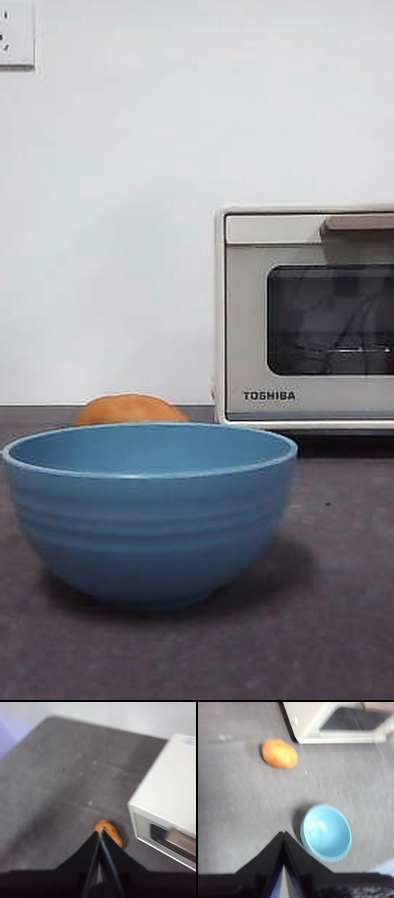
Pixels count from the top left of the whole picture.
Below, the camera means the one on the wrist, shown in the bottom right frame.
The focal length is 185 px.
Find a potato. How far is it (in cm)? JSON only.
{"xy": [279, 753], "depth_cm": 44.1}
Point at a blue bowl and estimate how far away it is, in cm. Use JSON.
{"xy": [325, 831], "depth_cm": 45.3}
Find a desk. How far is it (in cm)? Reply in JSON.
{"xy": [203, 804], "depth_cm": 37.9}
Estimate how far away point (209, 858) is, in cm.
34.9
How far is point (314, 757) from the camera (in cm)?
54.4
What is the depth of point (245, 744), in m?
0.470
